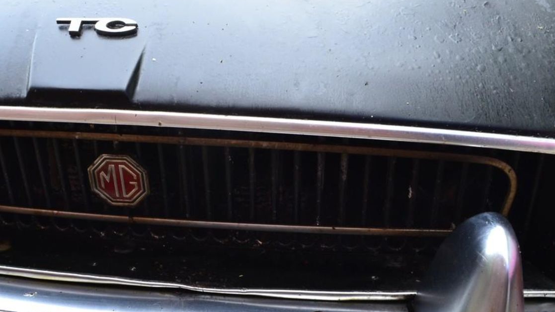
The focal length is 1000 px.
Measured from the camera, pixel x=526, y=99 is 39.1 inches away.
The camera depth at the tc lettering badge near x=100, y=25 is 42.5 inches.
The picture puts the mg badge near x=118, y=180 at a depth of 44.9 inches.
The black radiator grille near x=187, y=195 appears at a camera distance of 45.0 inches.
